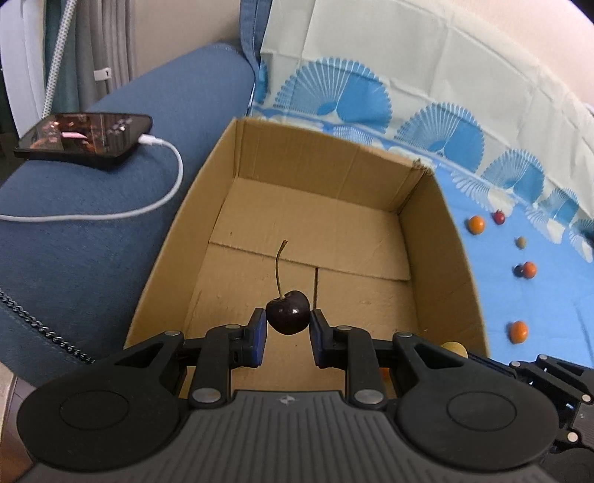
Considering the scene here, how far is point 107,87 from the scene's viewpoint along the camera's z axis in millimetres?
498

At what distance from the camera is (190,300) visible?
10.61 inches

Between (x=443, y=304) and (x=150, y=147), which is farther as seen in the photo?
(x=443, y=304)

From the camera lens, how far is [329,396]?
5.9cm

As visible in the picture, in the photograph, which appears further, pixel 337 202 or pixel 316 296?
pixel 337 202

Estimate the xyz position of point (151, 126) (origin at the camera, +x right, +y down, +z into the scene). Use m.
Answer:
(-0.131, -0.116, 0.221)

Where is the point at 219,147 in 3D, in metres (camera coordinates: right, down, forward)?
(-0.077, -0.111, 0.283)

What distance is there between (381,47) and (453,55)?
17.8 cm

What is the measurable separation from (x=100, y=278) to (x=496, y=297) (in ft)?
1.815

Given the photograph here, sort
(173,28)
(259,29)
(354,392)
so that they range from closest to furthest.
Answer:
(354,392) → (259,29) → (173,28)

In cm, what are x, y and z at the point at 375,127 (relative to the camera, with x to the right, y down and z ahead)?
(20.0, -28.2, 58.4)

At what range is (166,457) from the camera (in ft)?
0.123

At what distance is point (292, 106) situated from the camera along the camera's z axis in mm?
568

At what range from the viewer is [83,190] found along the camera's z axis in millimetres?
173

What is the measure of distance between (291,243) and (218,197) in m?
0.107

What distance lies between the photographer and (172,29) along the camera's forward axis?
59.5 cm

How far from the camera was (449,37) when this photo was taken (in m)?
0.410

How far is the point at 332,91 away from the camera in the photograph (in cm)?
54.0

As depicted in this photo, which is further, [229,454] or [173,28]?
[173,28]

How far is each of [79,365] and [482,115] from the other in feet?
2.771

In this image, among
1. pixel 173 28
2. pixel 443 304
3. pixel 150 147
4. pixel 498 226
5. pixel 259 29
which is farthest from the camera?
pixel 173 28

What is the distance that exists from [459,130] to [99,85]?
0.914 meters

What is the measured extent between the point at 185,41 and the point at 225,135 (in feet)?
2.154
